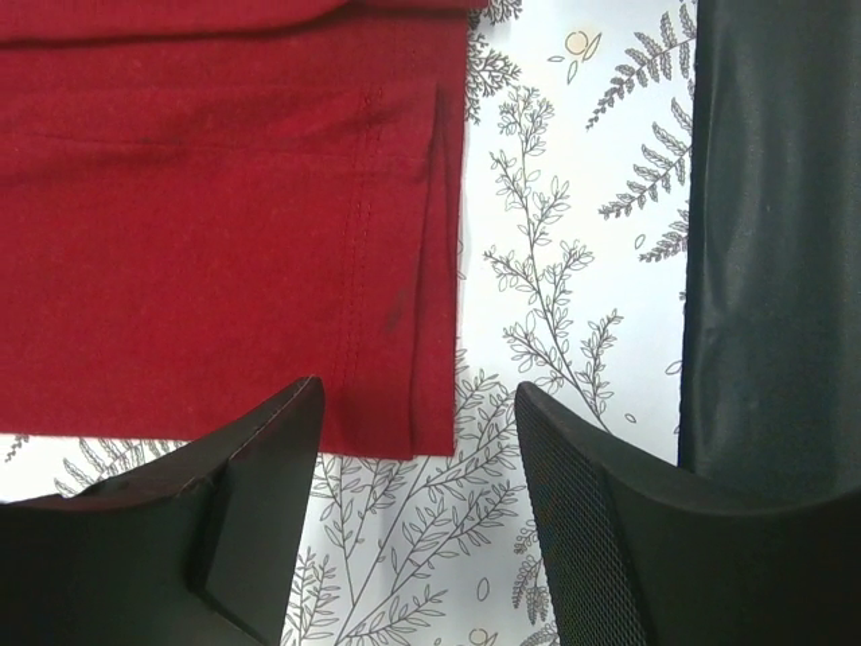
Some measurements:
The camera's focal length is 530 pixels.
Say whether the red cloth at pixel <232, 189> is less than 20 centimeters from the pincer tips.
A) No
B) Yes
B)
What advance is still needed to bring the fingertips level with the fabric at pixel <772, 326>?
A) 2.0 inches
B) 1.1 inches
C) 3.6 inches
B)
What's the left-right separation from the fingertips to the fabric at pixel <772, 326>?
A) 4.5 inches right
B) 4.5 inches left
A)
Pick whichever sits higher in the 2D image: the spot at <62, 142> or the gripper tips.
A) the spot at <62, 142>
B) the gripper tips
A)
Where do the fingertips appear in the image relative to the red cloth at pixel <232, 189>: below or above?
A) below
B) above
A)
